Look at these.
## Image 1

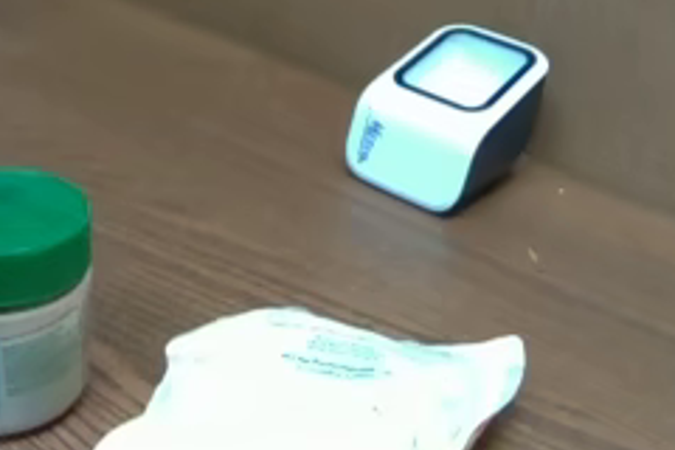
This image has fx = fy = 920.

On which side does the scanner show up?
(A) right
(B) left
A
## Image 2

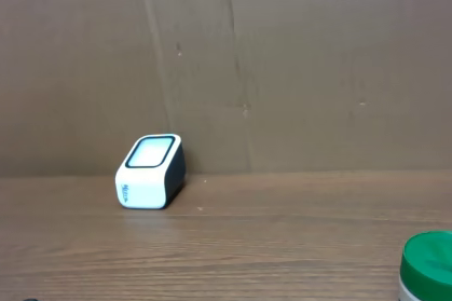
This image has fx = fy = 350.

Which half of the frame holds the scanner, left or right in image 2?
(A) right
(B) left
B
